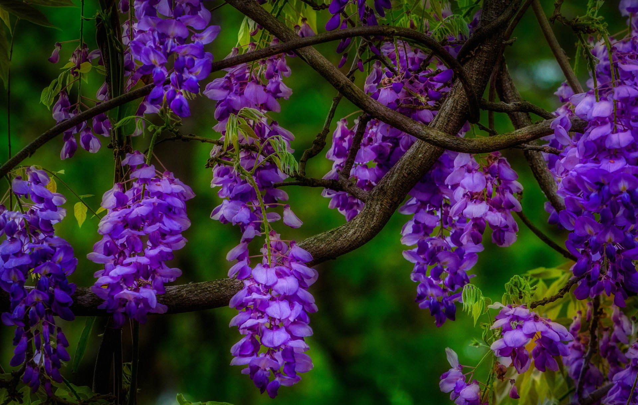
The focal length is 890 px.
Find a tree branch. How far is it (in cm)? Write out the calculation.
Position in the image: (529, 154)
Edges: (501, 63), (558, 210)
Apparent size = √((558 - 501)² + (210 - 63)²) = 158 px
Actual size ≈ 23.3 cm
Distance from the camera = focal length · actual size / apparent size = 890 · 23.3 / 158 = 131.2 cm
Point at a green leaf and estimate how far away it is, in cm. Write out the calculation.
Position in the image: (188, 402)
Edges: (176, 399), (231, 404)
Apparent size = √((231 - 176)² + (404 - 399)²) = 55 px
Actual size ≈ 6.8 cm
Distance from the camera = focal length · actual size / apparent size = 890 · 6.8 / 55 = 110.0 cm
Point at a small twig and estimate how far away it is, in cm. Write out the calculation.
Position in the image: (330, 116)
Edges: (302, 175), (366, 42)
Apparent size = √((366 - 302)² + (175 - 42)²) = 148 px
Actual size ≈ 19.4 cm
Distance from the camera = focal length · actual size / apparent size = 890 · 19.4 / 148 = 116.7 cm
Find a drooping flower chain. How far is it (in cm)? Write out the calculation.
Position in the image: (139, 240)
Edges: (120, 326), (154, 167)
Apparent size = √((154 - 120)² + (326 - 167)²) = 163 px
Actual size ≈ 17.3 cm
Distance from the camera = focal length · actual size / apparent size = 890 · 17.3 / 163 = 94.5 cm
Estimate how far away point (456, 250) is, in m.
1.155
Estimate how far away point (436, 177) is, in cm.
112.9
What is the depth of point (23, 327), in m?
0.969
